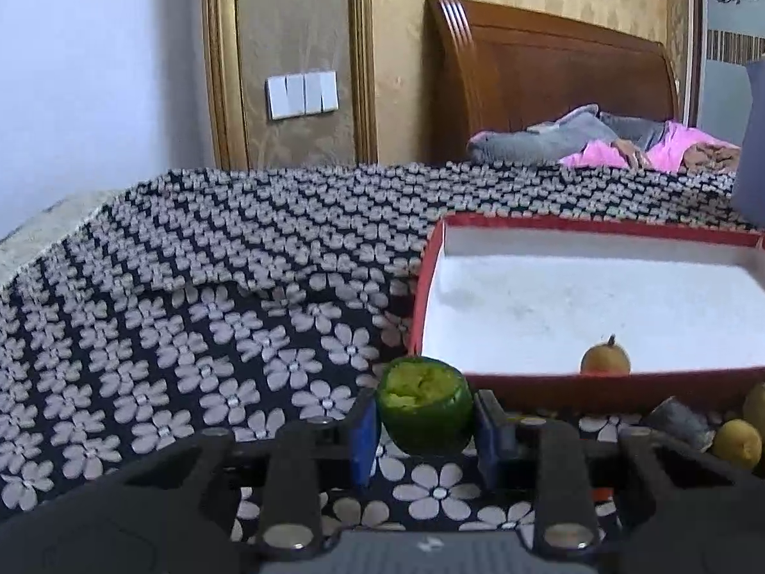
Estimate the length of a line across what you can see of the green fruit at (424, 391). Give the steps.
True span: about 2.8 cm
Opposite edges: (424, 357), (424, 455)
Apparent span = 455 - 357 = 98 px
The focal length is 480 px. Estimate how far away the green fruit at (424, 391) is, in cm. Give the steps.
Depth = focal length * true span / apparent span = 480 * 2.8 / 98 = 13.7 cm
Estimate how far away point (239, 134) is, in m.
0.887
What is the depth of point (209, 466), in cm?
7.6
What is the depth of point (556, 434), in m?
0.094
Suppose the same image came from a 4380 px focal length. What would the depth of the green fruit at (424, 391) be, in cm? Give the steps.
Depth = focal length * true span / apparent span = 4380 * 2.8 / 98 = 125.1 cm
